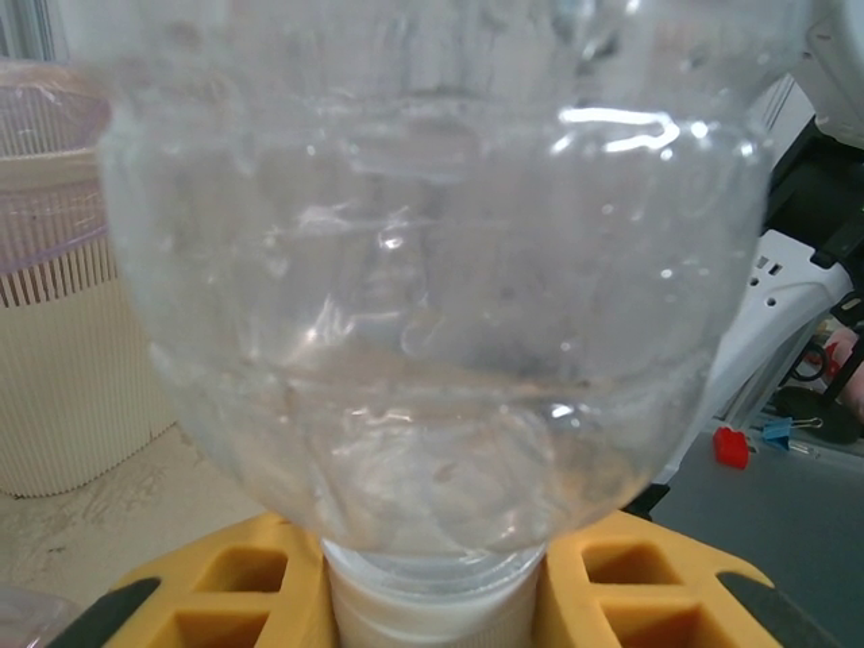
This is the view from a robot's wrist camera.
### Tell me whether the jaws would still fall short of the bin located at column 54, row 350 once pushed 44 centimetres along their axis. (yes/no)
no

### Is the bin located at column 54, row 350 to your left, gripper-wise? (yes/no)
yes

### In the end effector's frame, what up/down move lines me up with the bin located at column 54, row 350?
down: 11.4 centimetres

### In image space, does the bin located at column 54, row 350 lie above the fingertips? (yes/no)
yes

